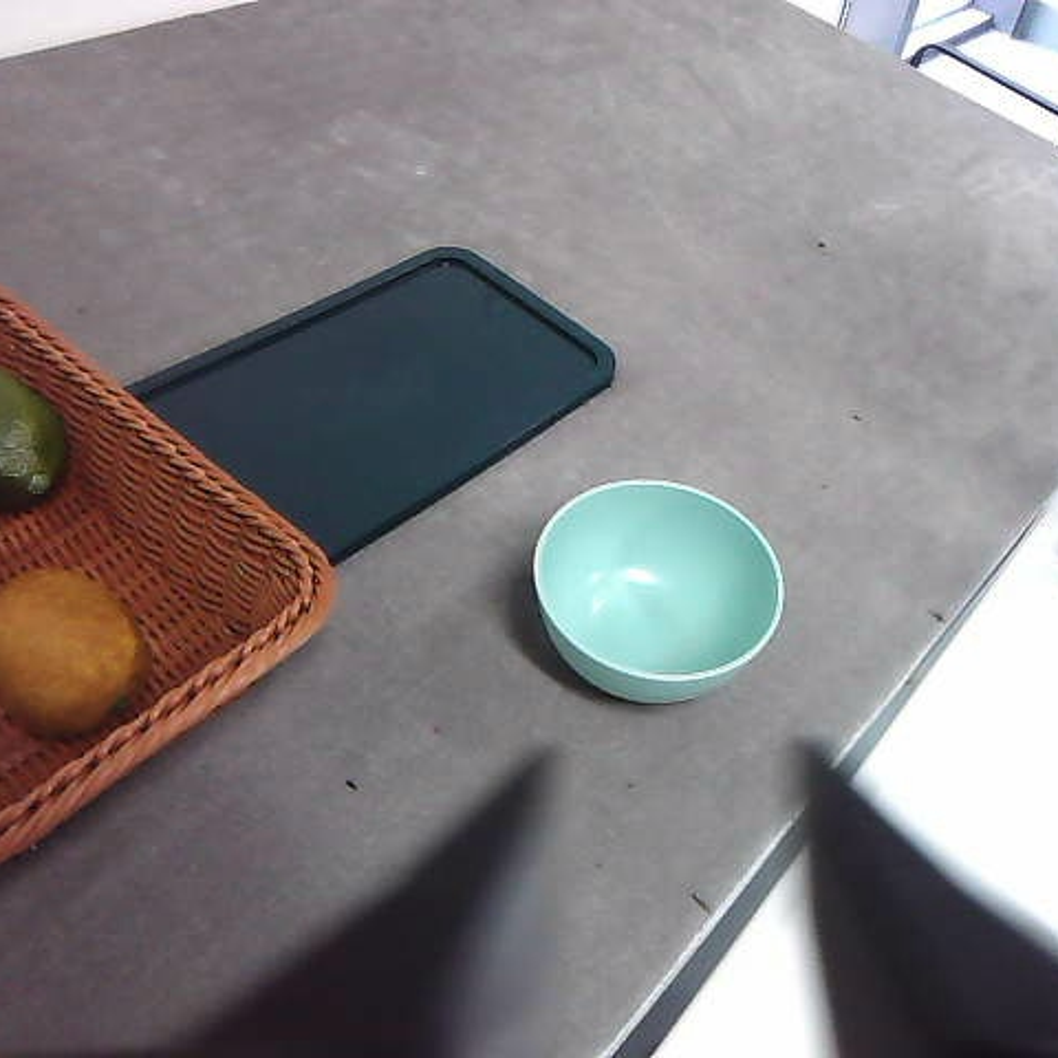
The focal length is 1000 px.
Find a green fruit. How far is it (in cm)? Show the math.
Position in the image: (9, 428)
Opposite edges: (12, 375), (12, 510)
Apparent size = 510 - 375 = 135 px
True size ≈ 6.2 cm
Distance from the camera = focal length × true size / apparent size = 1000 × 6.2 / 135 = 45.9 cm
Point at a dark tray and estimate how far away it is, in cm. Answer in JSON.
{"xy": [366, 402], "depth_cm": 58.2}
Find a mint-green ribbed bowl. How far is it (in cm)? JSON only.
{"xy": [660, 594], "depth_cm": 52.5}
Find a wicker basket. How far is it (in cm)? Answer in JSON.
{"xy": [225, 585], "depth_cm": 45.5}
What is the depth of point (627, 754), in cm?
47.2
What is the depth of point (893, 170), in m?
0.90
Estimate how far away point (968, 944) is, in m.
0.11
